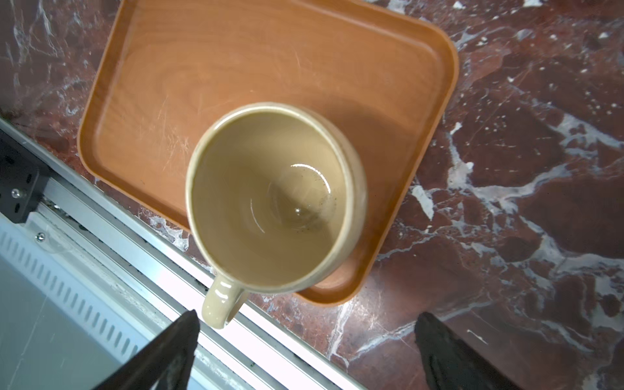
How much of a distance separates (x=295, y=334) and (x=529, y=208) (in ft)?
0.683

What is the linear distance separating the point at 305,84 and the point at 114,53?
0.199m

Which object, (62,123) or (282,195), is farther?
(62,123)

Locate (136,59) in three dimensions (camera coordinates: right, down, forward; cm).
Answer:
(-17.0, -13.1, 22.4)

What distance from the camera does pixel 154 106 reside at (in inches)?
8.67

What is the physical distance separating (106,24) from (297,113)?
11.16 inches

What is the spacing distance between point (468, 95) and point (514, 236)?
0.107m

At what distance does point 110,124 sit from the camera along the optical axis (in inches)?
9.05

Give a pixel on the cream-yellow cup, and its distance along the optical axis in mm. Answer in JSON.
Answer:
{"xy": [275, 199], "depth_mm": 185}

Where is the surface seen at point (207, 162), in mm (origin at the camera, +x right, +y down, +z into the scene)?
(-49, -17, 114)

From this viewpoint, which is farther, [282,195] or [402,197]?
[282,195]

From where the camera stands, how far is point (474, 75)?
170mm

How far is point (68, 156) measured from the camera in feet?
0.804

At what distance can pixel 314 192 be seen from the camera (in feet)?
0.595

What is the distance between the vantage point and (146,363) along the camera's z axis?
0.066 m

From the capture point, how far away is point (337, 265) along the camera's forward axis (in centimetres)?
10.4

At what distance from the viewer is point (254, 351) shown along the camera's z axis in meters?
0.202

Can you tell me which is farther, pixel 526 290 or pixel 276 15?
pixel 276 15
